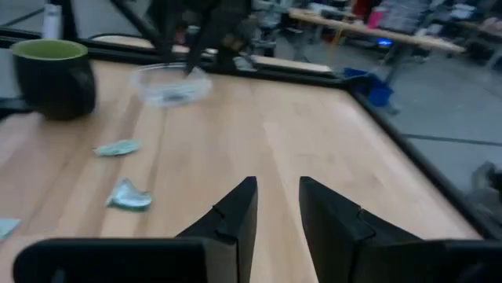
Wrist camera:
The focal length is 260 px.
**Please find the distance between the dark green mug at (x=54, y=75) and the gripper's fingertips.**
39.9 centimeters.

